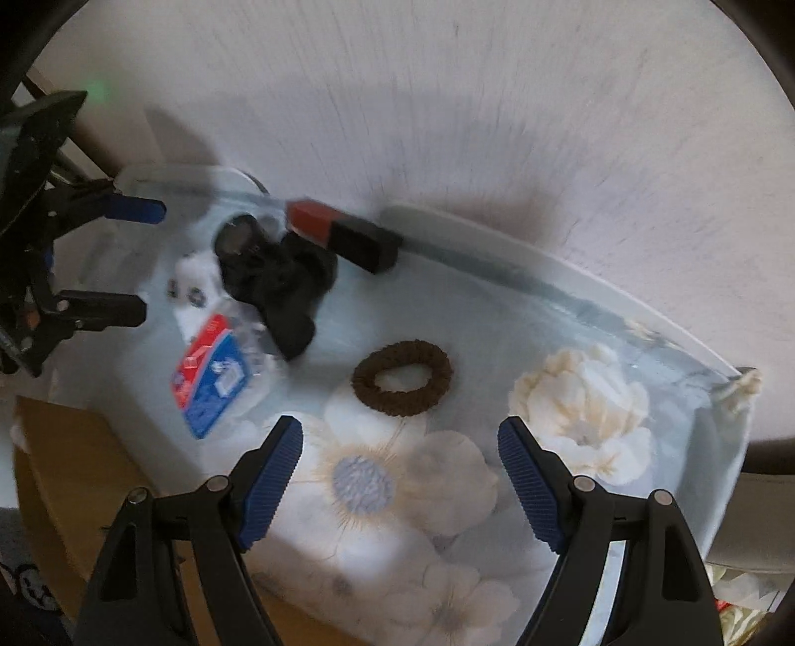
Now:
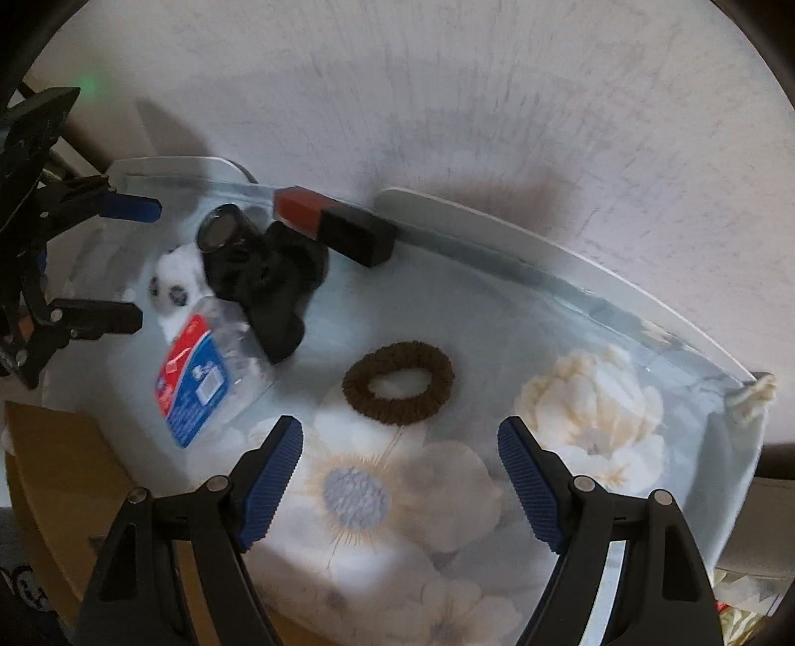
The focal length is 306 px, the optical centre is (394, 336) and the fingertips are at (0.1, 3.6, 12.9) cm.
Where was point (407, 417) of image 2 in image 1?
[409, 409]
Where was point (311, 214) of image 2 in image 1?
[322, 225]
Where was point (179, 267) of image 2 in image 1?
[196, 271]
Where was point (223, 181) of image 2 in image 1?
[236, 190]
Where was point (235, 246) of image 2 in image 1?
[250, 253]
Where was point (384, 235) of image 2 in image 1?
[388, 245]
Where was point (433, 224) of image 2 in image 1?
[433, 235]
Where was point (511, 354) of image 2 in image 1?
[504, 351]
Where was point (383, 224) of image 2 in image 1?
[388, 235]
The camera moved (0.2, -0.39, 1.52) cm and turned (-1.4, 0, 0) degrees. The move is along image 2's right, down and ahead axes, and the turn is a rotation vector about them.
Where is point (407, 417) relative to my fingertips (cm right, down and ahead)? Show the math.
Match in image 1: (409, 409)
Lens distortion: small
Corrected for the turn = (409, 409) rotated by (1.4, 0, 0) degrees = (409, 401)
Parallax in y = 401 - 417 = -16 px
Pixels from centre = 401 - 336 = 65 px
Depth = (focal length * move down - pixels from centre * move ahead) / parallax = (306 * (-0.39) - 65 * 1.52) / (-16) = (-119.34 - 98.8) / (-16) = -218.14 / (-16) = 13.6 cm
Right of the camera = (x - centre x) * depth / focal length = (407 - 394) * 13.6 / 306 = 0.6 cm
Down from the camera = (y - centre y) * depth / focal length = (417 - 336) * 13.6 / 306 = 3.6 cm
From the fingertips = (right, down, depth) - fingertips = (0.6, 3.6, 13.6) - (0.1, 3.6, 12.9) = (0.5, 0.0, 0.7) cm
Would the fingertips close on that exact spot? maybe
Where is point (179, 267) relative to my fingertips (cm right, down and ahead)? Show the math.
Match in image 1: (196, 271)
Lens distortion: too large to triangulate
Depth ~ 13.8 cm
Right of the camera ~ -12.2 cm
Down from the camera ~ -3.9 cm
From the fingertips = (right, down, depth) - fingertips = (-12.2, -3.9, 13.8) - (0.1, 3.6, 12.9) = (-12.3, -7.5, 0.9) cm
Would the fingertips close on that exact spot? no
